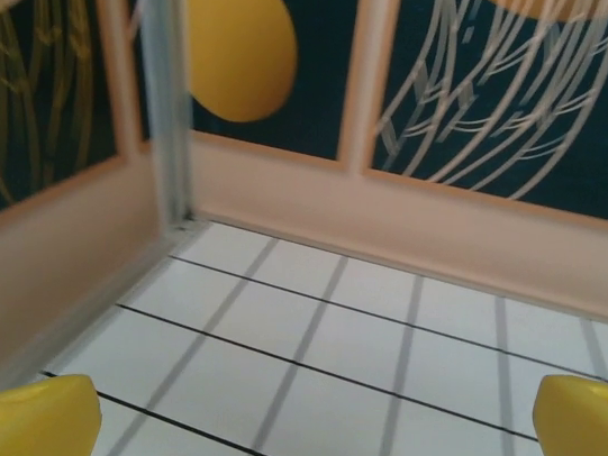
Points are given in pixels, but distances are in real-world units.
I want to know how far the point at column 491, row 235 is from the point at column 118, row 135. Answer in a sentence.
The distance is about 48.0 centimetres.
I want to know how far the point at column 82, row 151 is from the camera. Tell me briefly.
49.6 centimetres from the camera.
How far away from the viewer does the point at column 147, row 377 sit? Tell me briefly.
Looks like 40.2 centimetres.
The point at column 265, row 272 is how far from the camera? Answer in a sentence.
Its depth is about 55.1 centimetres.
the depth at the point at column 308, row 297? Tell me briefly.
Roughly 51.9 centimetres.
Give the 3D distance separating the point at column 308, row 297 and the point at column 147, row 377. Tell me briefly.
Roughly 19.6 centimetres in a straight line.
